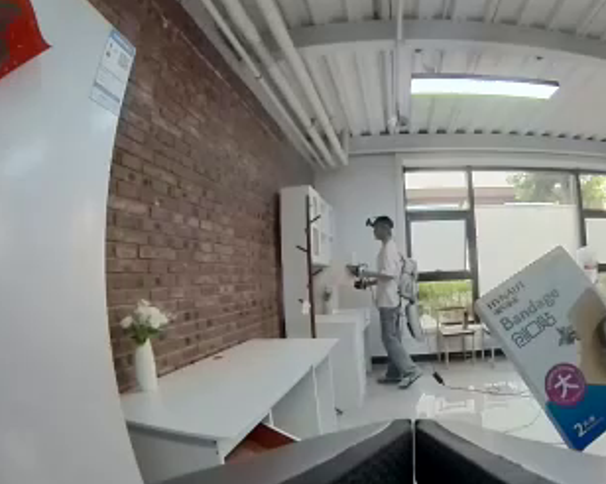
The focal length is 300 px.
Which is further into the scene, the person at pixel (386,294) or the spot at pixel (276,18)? The person at pixel (386,294).
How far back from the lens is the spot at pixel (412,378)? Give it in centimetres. Approx. 259.7 cm.
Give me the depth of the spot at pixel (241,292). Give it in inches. Approx. 79.7 in.
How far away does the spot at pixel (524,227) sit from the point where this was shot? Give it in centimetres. Approx. 327.8 cm.
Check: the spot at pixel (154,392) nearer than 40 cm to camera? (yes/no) No.
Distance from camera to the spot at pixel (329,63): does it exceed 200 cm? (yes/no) Yes.
